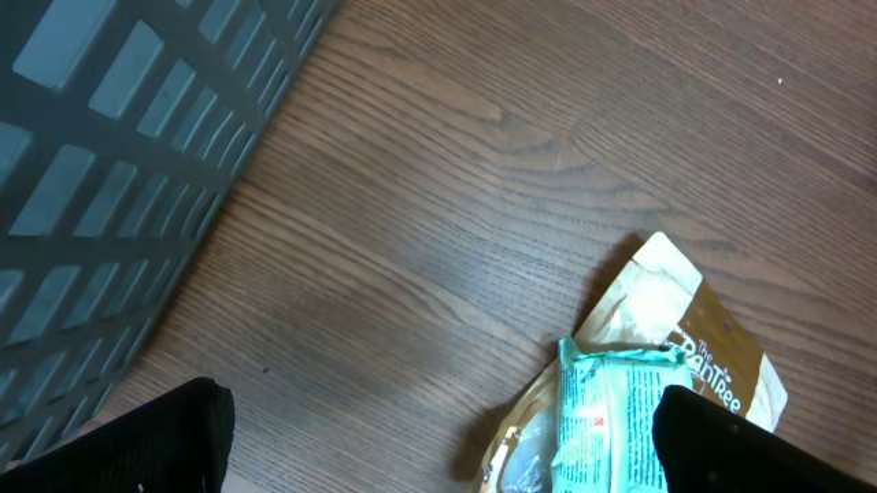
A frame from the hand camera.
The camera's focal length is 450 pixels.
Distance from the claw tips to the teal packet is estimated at 19 centimetres.
